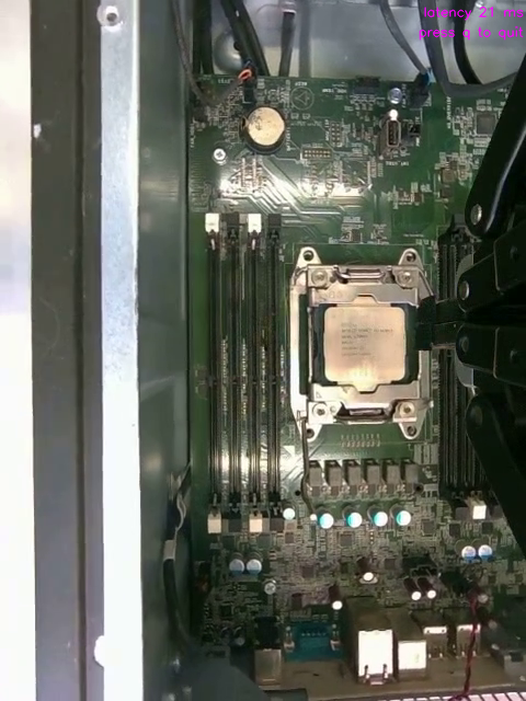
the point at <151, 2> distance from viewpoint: 14.5 cm
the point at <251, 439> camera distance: 22.9 cm
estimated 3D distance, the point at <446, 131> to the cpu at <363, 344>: 12.8 cm
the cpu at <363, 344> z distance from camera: 22.5 cm
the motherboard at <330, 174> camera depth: 23.3 cm
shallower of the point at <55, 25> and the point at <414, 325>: The point at <55, 25>
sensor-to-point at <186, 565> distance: 22.3 cm
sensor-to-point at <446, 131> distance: 23.7 cm
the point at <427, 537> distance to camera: 23.7 cm
